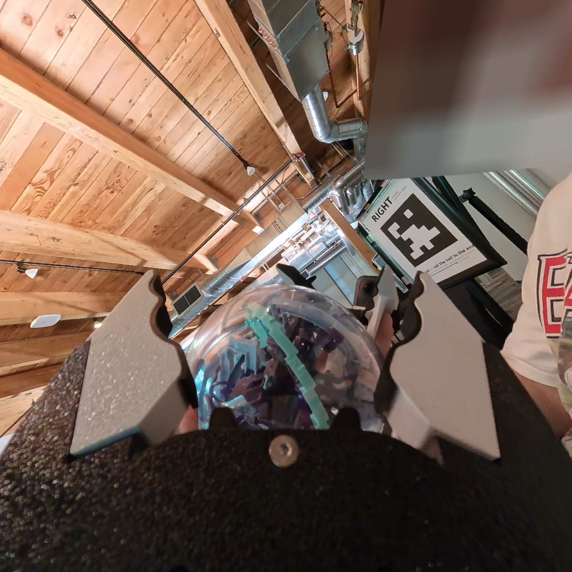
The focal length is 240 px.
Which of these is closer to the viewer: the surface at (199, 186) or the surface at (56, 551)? surface at (56, 551)
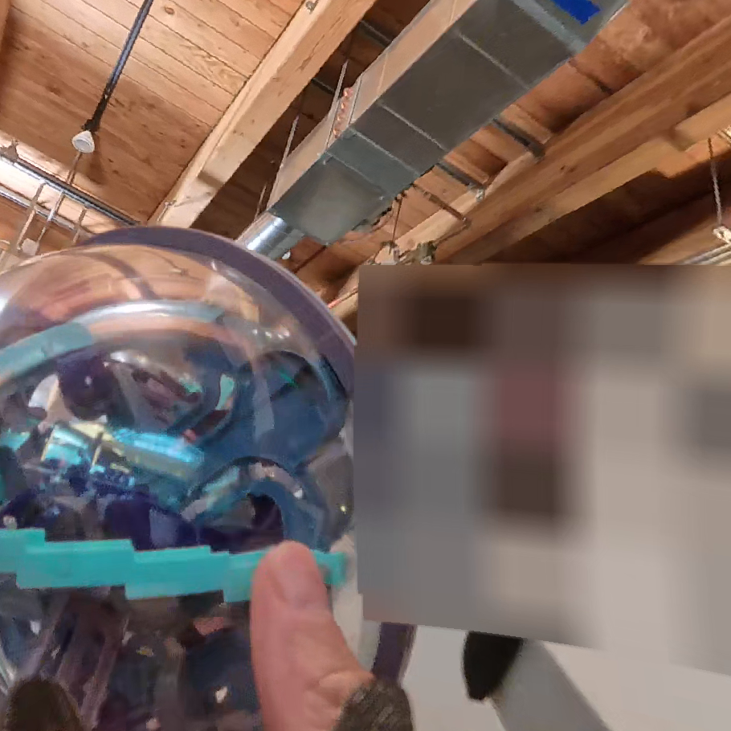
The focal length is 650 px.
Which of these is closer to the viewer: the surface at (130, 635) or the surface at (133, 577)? surface at (133, 577)
